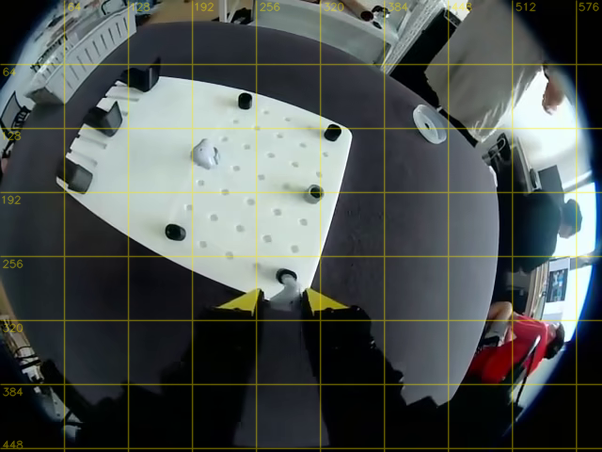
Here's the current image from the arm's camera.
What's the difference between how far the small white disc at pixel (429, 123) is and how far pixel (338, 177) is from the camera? About 2.1 inches
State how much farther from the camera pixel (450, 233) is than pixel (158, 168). About 2.0 inches
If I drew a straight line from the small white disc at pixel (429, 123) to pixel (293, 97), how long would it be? About 8.1 inches
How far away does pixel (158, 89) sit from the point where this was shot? About 5.6 inches
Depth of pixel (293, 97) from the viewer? About 6.8 inches
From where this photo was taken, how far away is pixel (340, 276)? About 5.8 inches
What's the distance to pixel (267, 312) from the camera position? About 5.2 inches
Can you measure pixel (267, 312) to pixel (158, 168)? About 5.5 inches
